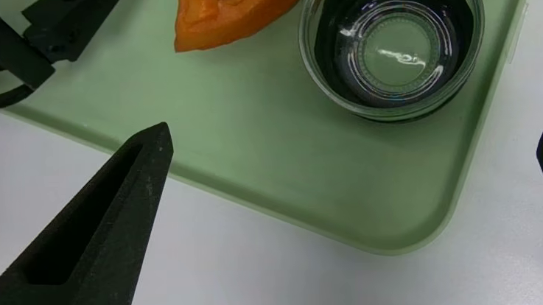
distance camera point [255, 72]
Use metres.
Looks like 0.271 metres.
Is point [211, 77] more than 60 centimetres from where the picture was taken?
Nope.
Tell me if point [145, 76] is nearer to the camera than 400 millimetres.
Yep.
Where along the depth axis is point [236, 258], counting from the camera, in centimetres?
About 27.2 centimetres.
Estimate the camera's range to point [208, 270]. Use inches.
10.9 inches.
